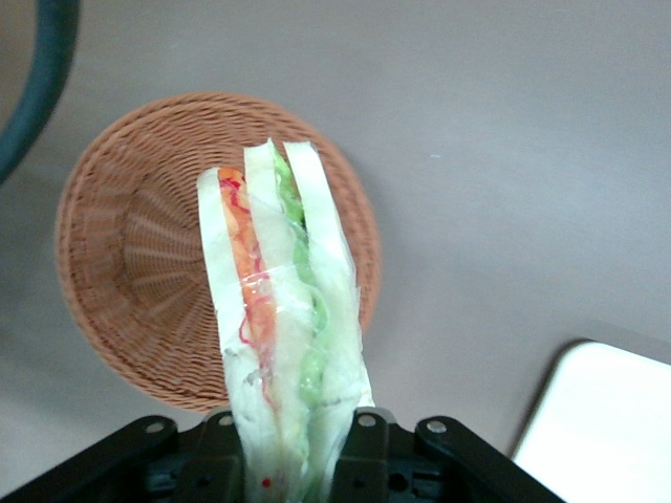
Input: From the camera's point of view, which is nearer: pixel (261, 411) or the basket @ (135, 262)? Reply in plain English.
Output: Pixel (261, 411) is nearer the lens.
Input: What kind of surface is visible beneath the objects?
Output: The objects are on a plain, smooth grey surface.
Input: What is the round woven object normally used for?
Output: It is normally used for holding or serving items such as food.
Input: Compare the depth of pixel (524, 370) and pixel (250, 394). Which is farther? Reply in plain English.
Output: Farther: pixel (524, 370)
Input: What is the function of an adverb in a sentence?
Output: An adverb modifies a verb, an adjective, another adverb or a whole clause.
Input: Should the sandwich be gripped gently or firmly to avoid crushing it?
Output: Gently.
Input: Which lies at a shorter distance from the camera: pixel (342, 82) or the sandwich @ (278, 315)? Reply in plain English.
Output: The sandwich @ (278, 315) sits closer.
